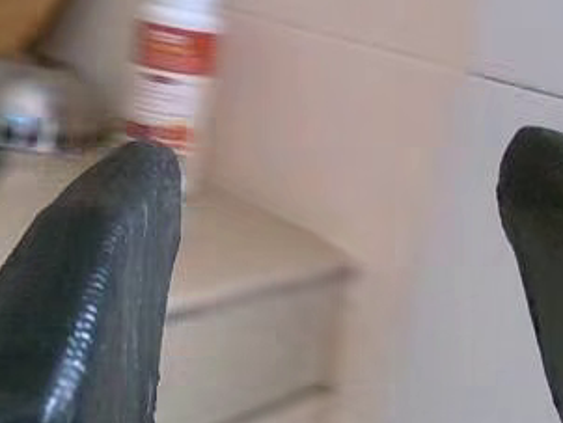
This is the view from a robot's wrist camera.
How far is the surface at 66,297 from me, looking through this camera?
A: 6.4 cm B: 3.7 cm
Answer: A
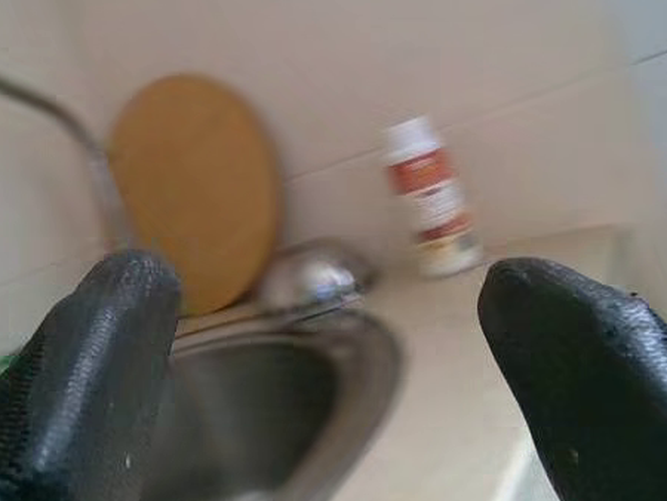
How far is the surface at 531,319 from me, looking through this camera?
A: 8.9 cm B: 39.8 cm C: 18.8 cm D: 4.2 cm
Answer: A
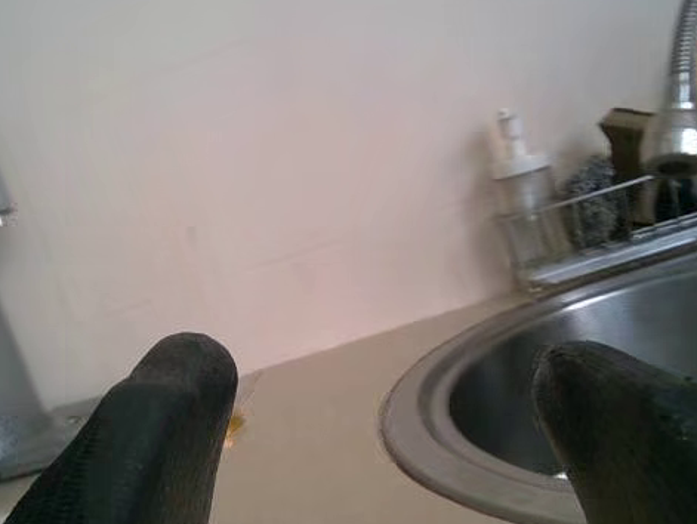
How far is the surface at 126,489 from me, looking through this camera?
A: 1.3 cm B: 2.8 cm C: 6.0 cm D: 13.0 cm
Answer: C
